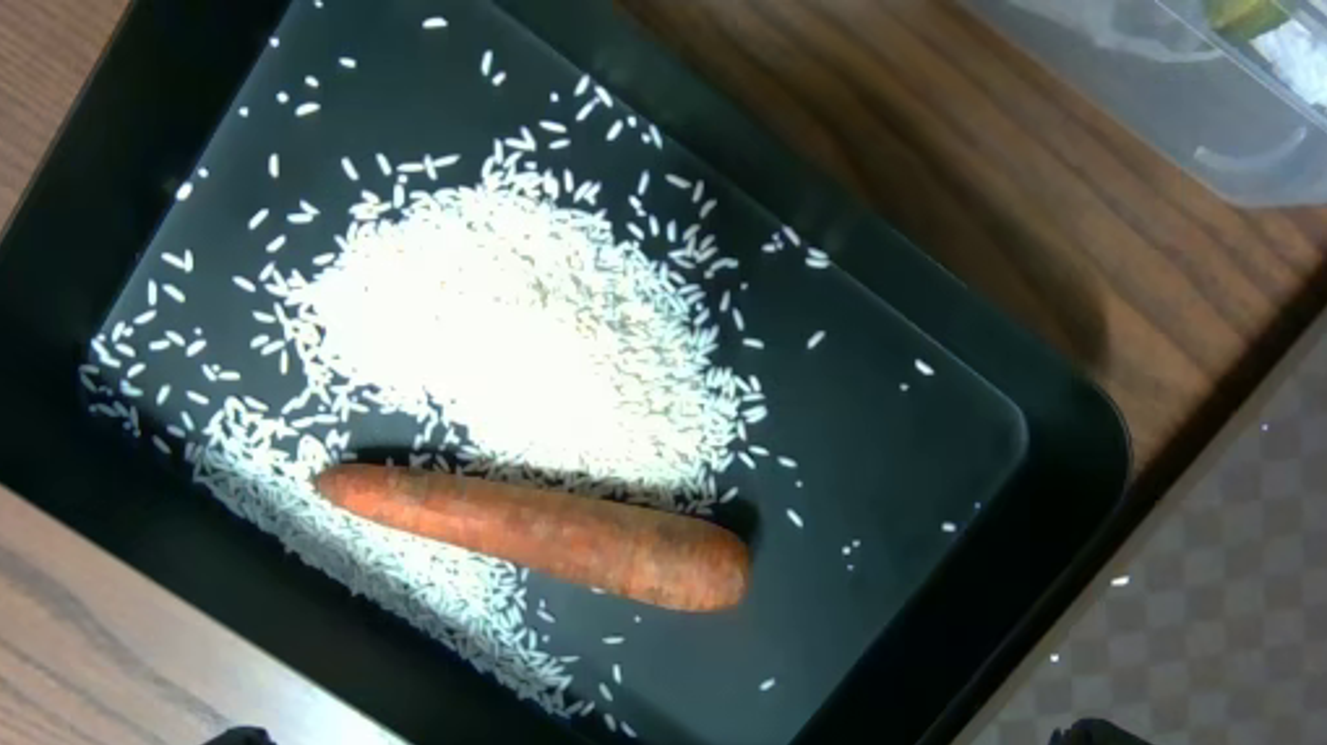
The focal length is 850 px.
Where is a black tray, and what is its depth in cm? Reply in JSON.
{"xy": [986, 451], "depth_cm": 25.8}
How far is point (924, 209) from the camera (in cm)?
24.7
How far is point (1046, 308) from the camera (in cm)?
25.2
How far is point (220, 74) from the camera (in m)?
0.23
